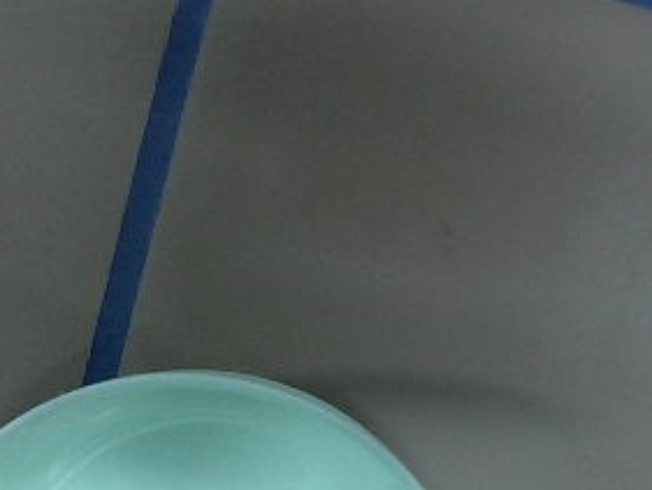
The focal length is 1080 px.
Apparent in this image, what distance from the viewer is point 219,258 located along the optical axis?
32.4 centimetres

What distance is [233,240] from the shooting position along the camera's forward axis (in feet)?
1.060

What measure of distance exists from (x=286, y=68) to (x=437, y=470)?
12.9 centimetres

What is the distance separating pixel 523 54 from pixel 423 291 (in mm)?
75

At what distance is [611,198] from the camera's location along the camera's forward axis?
0.316 m

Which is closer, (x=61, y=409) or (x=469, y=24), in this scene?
(x=61, y=409)

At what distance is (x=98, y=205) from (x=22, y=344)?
0.160 feet

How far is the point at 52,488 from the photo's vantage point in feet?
1.023

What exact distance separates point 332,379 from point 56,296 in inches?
3.40

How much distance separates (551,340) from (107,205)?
0.138 meters

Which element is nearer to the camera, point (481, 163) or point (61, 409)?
point (61, 409)

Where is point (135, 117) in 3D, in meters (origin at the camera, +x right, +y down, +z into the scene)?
(-0.055, -0.037, 0.320)

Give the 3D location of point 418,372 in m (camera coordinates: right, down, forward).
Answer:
(0.028, 0.039, 0.324)

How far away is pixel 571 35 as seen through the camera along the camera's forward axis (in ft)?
1.022

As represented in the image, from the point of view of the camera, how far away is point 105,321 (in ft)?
1.072

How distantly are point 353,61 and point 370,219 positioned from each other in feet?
0.150

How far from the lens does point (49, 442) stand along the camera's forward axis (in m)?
0.291

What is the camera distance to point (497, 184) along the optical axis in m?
0.317

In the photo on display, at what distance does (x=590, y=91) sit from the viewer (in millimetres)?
313

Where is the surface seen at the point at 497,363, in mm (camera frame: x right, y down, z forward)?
(52, 36, 323)
